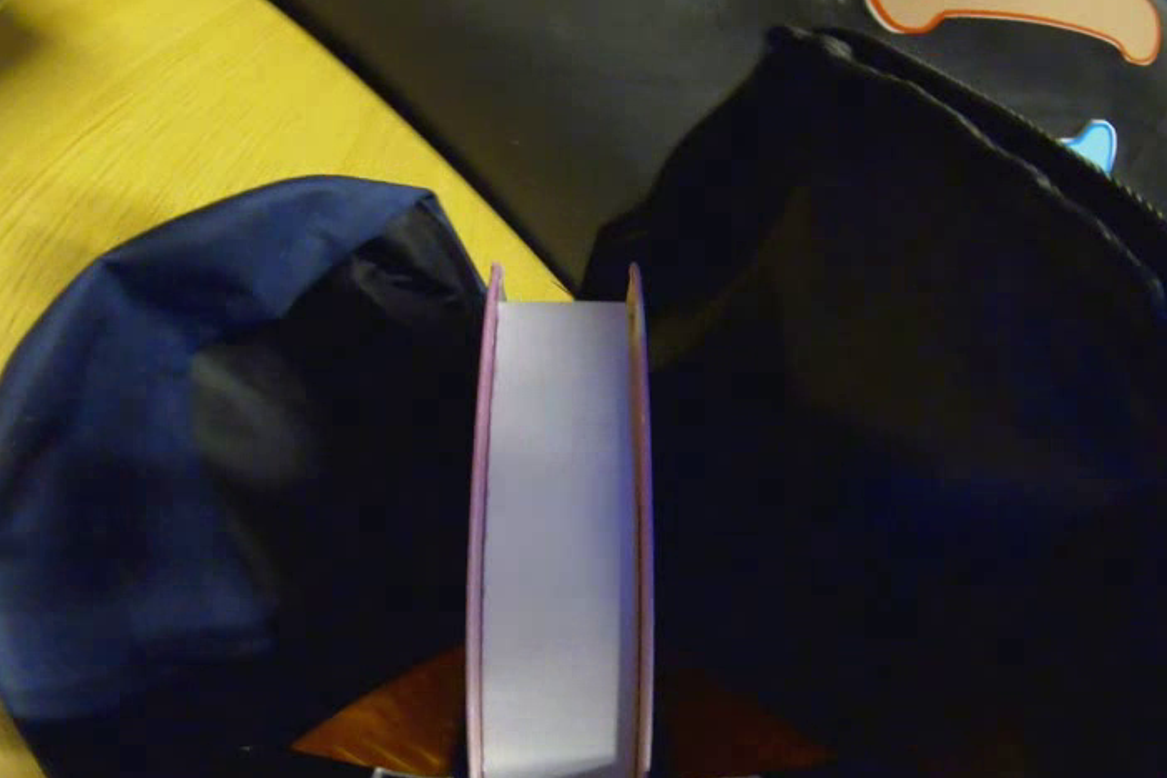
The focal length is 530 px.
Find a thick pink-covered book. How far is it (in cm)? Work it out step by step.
Location: (557, 546)
Opposite edges: (467, 601), (652, 601)
Span in pixels = 652 - 467 = 185 px
Actual span ≈ 3.7 cm
Distance from the camera = focal length × actual span / span in pixels = 530 × 3.7 / 185 = 10.6 cm
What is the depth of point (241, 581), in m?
0.124
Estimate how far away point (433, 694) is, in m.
0.101
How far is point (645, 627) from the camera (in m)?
0.097
